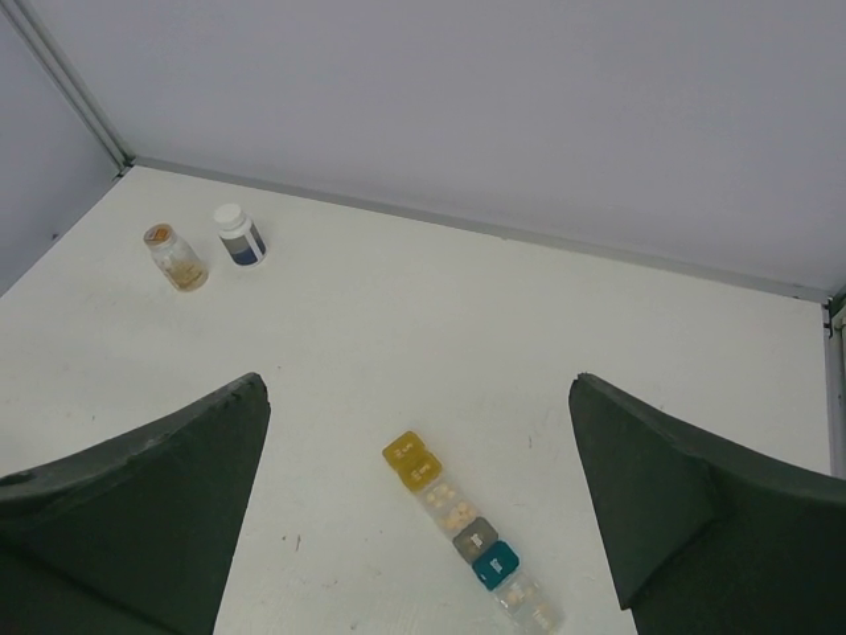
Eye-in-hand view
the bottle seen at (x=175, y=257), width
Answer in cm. 4.9
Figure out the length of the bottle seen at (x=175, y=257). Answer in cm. 10.3
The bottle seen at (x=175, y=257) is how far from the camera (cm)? 69.1
